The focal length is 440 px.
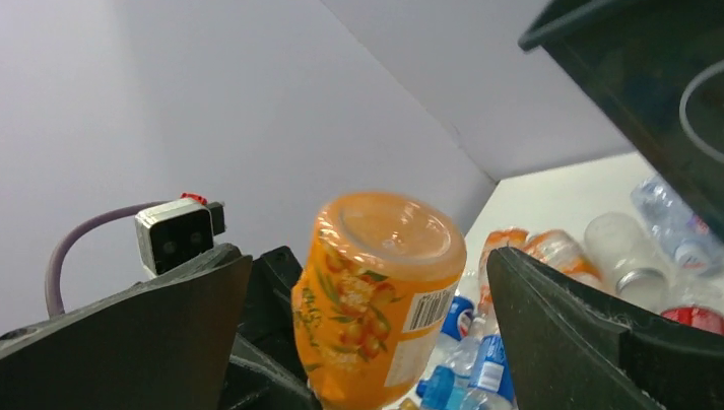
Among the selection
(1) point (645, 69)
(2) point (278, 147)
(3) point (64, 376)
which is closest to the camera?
(3) point (64, 376)

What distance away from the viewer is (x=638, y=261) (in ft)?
1.625

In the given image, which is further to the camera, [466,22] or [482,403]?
[466,22]

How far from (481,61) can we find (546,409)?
788 millimetres

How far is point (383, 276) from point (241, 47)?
802 mm

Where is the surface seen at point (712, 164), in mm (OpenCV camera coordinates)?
(322, -37, 389)

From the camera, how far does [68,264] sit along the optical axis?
69.8cm

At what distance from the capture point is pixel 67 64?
72.9 centimetres

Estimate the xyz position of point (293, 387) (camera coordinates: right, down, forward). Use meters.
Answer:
(-0.032, 0.087, 0.212)

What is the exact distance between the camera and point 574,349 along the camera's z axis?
0.086 metres

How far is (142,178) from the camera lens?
757mm

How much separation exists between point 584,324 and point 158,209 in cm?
27.3

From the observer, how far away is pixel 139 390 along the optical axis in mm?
84

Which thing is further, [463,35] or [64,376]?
[463,35]

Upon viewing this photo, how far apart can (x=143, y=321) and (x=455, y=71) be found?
85.6cm

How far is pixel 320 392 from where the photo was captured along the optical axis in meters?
0.197

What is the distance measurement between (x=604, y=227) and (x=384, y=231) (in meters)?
0.498

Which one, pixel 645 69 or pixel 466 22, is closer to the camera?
pixel 645 69

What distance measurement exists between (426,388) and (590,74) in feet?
1.551

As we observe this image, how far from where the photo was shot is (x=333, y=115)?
2.998ft

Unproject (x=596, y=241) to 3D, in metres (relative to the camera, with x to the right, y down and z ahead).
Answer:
(0.306, 0.047, 0.563)

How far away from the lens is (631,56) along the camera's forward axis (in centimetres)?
34.9

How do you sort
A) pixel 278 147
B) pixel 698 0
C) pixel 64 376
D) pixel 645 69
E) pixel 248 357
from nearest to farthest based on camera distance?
1. pixel 64 376
2. pixel 248 357
3. pixel 698 0
4. pixel 645 69
5. pixel 278 147
